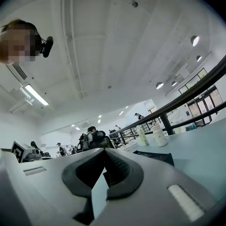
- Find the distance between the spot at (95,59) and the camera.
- About 209 cm
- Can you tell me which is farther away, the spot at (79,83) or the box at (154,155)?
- The spot at (79,83)
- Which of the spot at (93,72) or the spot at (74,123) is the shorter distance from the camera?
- The spot at (93,72)
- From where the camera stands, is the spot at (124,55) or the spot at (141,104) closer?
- The spot at (124,55)
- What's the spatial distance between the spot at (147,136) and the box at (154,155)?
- About 71 cm
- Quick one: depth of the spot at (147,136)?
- About 89 cm
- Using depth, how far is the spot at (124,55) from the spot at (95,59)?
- About 132 cm
